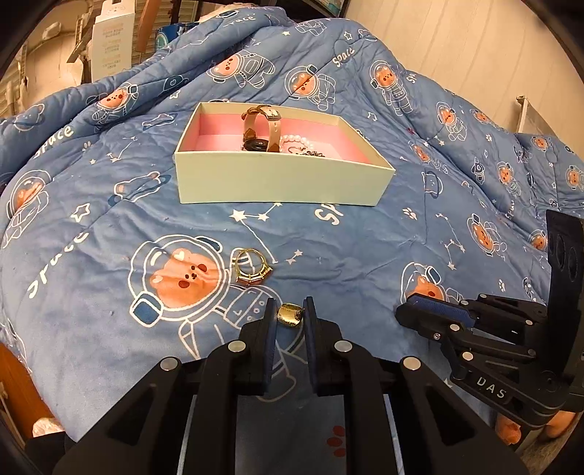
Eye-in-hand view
Question: Q: distance between the spot at (x=118, y=348) and the spot at (x=310, y=132)? (in centimeters) Use a full sentence.
Answer: Measured in 3D, the distance from the spot at (x=118, y=348) to the spot at (x=310, y=132) is 32.6 cm.

Question: Please report the distance between the lens and the spot at (x=310, y=132). (in centimeters) Use a full sentence.
Answer: In camera coordinates, the spot at (x=310, y=132) has a depth of 29.3 cm.

Question: which of the spot at (x=368, y=348) and the spot at (x=481, y=230) does the camera see from farther away
Use a full sentence.
Answer: Between the spot at (x=368, y=348) and the spot at (x=481, y=230), the object deeper in the scene is the spot at (x=481, y=230).

Question: Quick one: depth of the spot at (x=437, y=90)? (in centimeters) Use a full sentence.
Answer: From where the picture was taken, the spot at (x=437, y=90) is about 37.9 cm away.

Question: Report the depth value at the spot at (x=243, y=281). (in centimeters) Use a full sentence.
Answer: In camera coordinates, the spot at (x=243, y=281) has a depth of 13.8 cm.

Question: In terms of distance to the camera, which is greater: the spot at (x=118, y=348) or the spot at (x=448, y=225)? Use a full sentence.
Answer: For the spot at (x=118, y=348) versus the spot at (x=448, y=225), the deeper object is the spot at (x=448, y=225).

